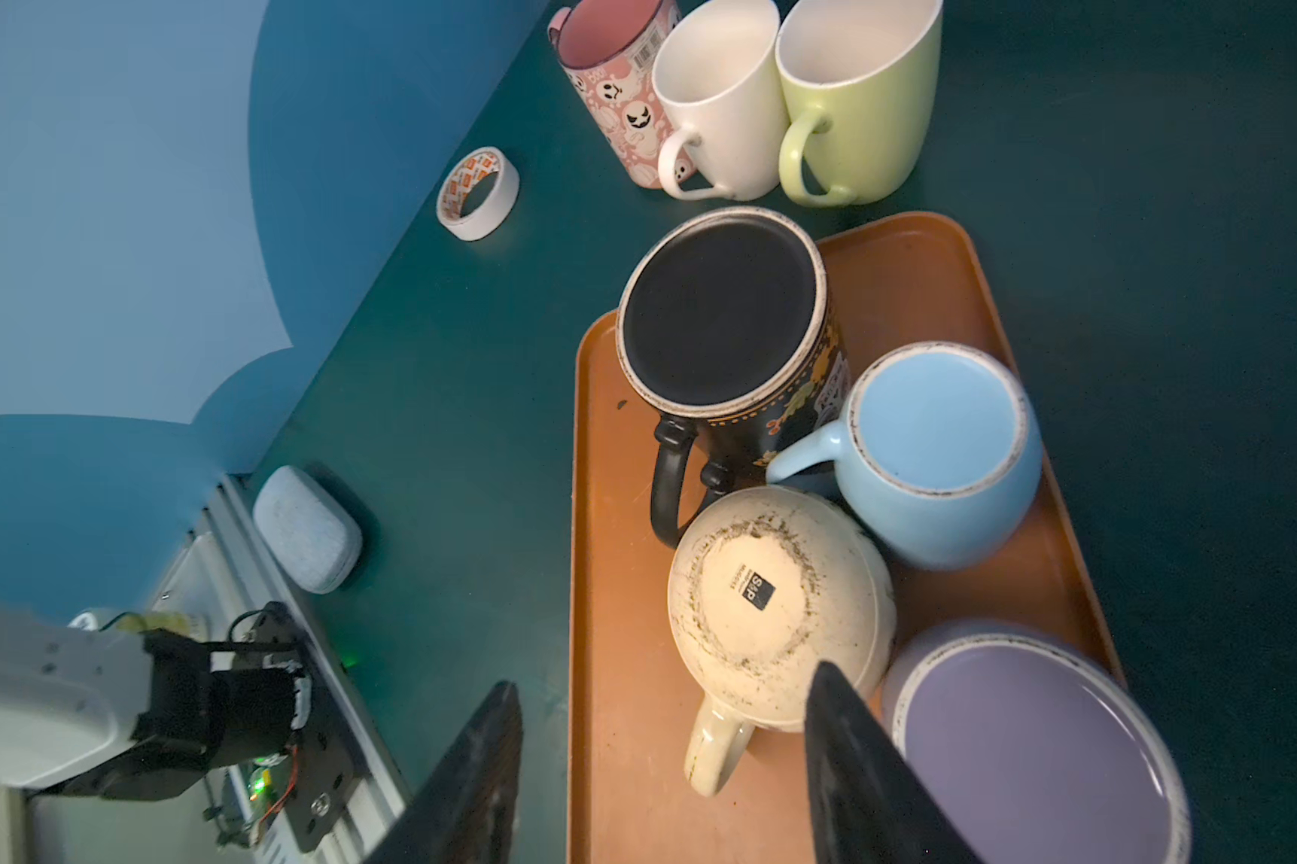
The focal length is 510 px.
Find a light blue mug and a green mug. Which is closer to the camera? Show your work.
Light blue mug: pixel (932, 440), depth: about 18.4 cm
Green mug: pixel (857, 51), depth: about 30.2 cm
Comparison: 18.4 < 30.2
Closer to the camera: light blue mug
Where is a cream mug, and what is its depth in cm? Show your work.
Pixel: (781, 591)
Opposite edges: (677, 647), (894, 625)
Apparent size = sqrt((894 - 677)^2 + (647 - 625)^2) = 218 px
True size: about 8.9 cm
Distance from the camera = focal length * true size / apparent size = 510 * 8.9 / 218 = 20.8 cm
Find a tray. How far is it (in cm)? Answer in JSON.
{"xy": [656, 841], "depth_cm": 27.2}
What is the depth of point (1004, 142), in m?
0.31
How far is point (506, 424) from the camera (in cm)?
42.8
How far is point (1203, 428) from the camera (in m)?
0.23
